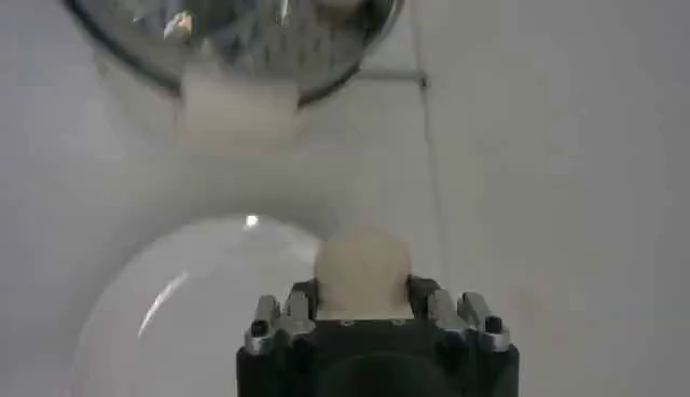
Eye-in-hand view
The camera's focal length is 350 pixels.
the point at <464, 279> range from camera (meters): 0.514
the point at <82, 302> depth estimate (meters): 0.342
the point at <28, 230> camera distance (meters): 0.334
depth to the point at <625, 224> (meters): 0.331
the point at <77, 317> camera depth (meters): 0.338
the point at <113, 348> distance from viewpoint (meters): 0.344
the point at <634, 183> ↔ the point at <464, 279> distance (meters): 0.250
